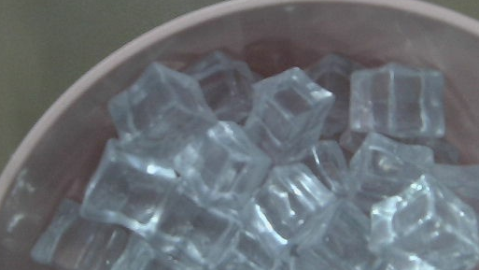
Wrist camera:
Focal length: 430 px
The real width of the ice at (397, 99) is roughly 3 centimetres.
